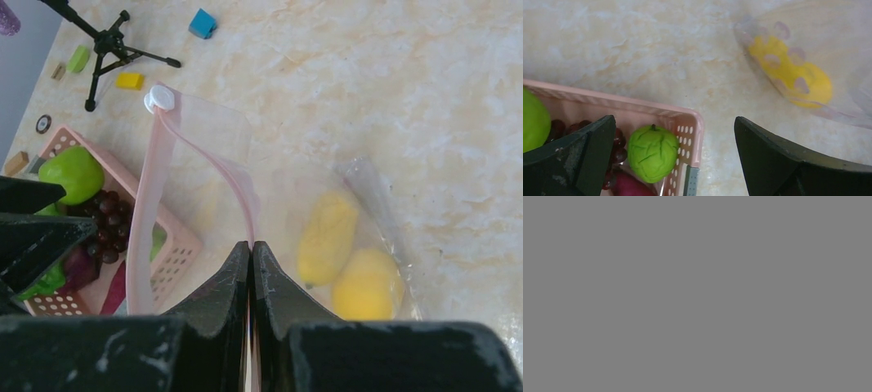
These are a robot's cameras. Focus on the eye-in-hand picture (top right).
| the small green fruit at column 652, row 152 left-right relation to gripper | left |
| approach-axis distance from fingertips to the pink basket at column 685, row 133 (m) | 0.05 |
| the pink basket at column 685, row 133 horizontal side vs hand | right |
